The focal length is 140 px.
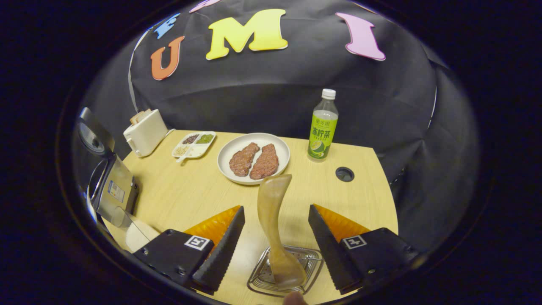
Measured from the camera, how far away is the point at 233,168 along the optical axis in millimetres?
351

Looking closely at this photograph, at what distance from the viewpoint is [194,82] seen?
1.621 ft

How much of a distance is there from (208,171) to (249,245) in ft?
0.850

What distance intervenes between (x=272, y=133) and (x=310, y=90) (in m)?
0.275

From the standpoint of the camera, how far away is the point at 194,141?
1.531 feet

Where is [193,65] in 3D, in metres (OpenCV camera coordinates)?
(-0.380, -0.485, 0.430)

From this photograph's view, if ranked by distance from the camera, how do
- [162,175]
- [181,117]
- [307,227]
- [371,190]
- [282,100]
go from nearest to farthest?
[307,227], [371,190], [162,175], [282,100], [181,117]

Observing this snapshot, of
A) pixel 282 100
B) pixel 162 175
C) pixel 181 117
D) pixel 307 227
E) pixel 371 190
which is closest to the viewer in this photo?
pixel 307 227

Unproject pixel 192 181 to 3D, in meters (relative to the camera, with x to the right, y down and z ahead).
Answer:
(-0.233, 0.085, 0.338)

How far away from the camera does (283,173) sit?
1.148 ft

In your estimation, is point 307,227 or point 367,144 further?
point 367,144

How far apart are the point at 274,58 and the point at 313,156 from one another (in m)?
0.439

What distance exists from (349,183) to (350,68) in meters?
0.465

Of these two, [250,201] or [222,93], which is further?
[222,93]

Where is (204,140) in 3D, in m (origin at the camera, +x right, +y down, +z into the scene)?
(-0.261, -0.063, 0.471)

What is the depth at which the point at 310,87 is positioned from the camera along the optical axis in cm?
44.8

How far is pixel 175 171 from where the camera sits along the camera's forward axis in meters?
0.366

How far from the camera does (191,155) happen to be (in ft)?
1.338

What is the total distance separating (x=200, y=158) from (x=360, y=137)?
0.669m

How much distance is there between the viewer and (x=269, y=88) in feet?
1.580

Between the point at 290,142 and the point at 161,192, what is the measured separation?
462 millimetres

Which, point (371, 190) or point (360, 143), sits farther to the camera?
point (360, 143)

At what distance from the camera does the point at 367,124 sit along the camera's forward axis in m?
0.482
